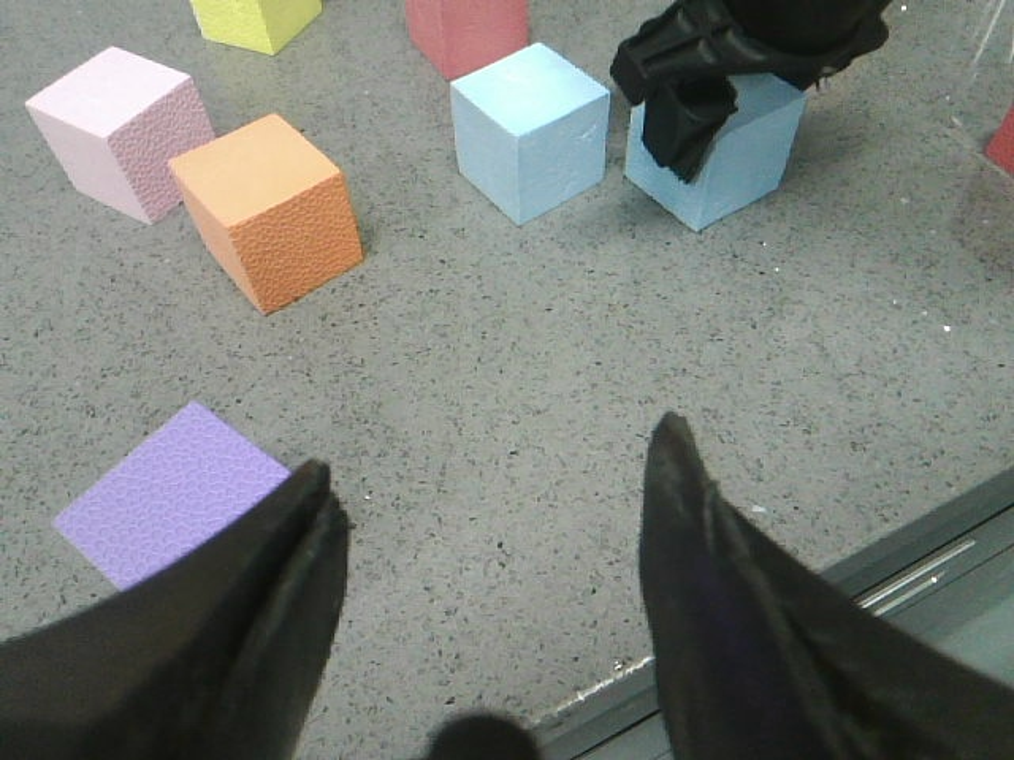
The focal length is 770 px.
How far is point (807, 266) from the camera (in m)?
0.394
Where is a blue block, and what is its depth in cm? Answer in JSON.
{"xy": [529, 111], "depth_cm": 38.8}
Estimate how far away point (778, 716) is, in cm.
7.5
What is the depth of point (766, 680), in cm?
7.7
